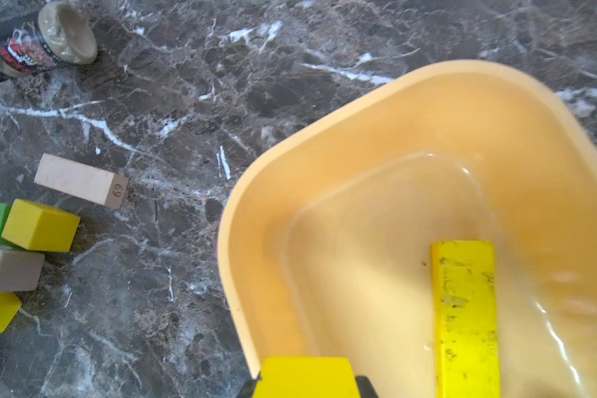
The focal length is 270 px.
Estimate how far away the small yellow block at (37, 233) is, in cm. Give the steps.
Actual size ≈ 3.2 cm
Edge pixels: (32, 249), (48, 206)
Size in pixels = sqrt((48 - 32)^2 + (249 - 206)^2) = 46 px
Depth = focal length * actual size / size in pixels = 270 * 3.2 / 46 = 18.8 cm
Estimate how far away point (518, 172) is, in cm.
14.1
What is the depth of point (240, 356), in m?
0.191
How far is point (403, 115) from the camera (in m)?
0.141
